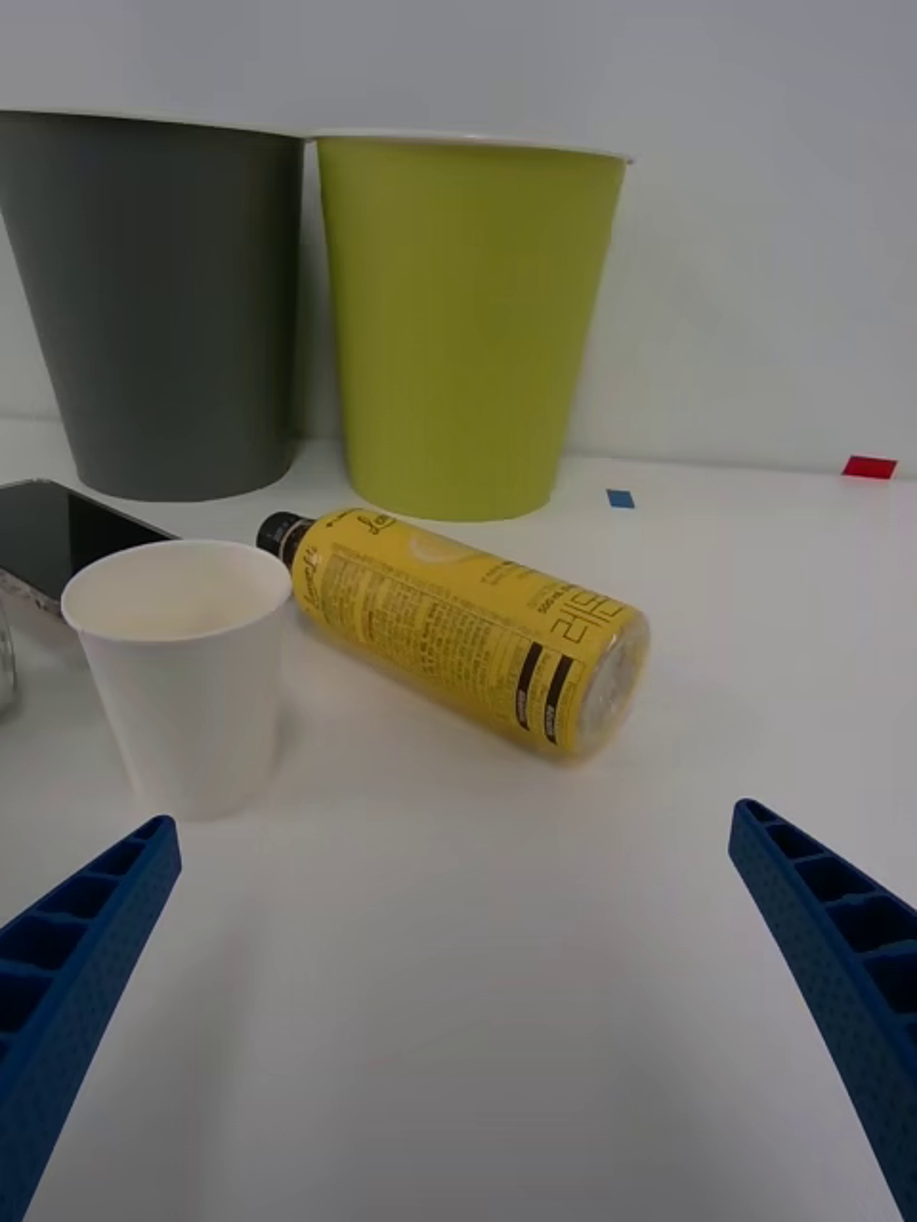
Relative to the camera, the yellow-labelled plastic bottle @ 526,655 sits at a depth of 29 centimetres.
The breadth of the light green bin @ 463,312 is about 16 centimetres.
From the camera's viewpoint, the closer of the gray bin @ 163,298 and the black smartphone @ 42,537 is the black smartphone.
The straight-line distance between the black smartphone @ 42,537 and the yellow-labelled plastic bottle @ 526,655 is 26 centimetres.
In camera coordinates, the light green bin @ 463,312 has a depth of 45 centimetres.
